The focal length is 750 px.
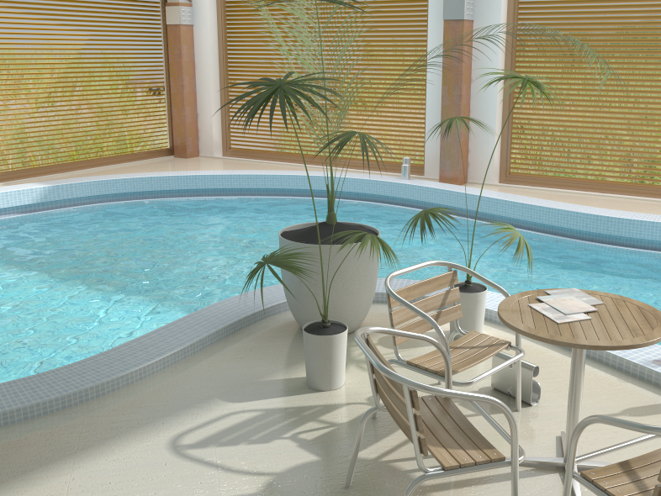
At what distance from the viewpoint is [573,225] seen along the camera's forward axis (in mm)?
8187

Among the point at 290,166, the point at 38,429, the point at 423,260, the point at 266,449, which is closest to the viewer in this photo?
the point at 266,449

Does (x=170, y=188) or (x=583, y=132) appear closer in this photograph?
(x=583, y=132)

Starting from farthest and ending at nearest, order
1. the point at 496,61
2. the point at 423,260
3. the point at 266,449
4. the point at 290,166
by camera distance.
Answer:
the point at 290,166 → the point at 496,61 → the point at 423,260 → the point at 266,449

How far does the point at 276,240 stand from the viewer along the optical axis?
27.4ft

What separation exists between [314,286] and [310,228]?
41 centimetres

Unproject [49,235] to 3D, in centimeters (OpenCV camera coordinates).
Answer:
(-317, -14, 859)

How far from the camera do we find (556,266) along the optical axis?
7.25 m

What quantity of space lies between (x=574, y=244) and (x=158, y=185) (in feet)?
18.8

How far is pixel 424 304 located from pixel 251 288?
3.14 meters

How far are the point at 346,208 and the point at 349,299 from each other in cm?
539

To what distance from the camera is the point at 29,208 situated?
9.78 m

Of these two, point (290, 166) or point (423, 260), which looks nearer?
point (423, 260)

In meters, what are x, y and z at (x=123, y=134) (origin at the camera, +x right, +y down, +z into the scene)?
(-4.76, -2.63, 17.37)

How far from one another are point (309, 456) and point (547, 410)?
50.2 inches

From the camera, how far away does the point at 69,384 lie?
4009 mm

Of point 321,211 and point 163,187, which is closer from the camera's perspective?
point 321,211

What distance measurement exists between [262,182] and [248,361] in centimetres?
644

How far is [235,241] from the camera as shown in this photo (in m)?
8.27

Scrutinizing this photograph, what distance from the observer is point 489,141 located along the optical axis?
10026 mm

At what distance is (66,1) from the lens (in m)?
11.3

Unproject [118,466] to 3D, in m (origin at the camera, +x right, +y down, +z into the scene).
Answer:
(-0.94, 0.97, 3.37)

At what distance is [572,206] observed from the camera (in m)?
8.38
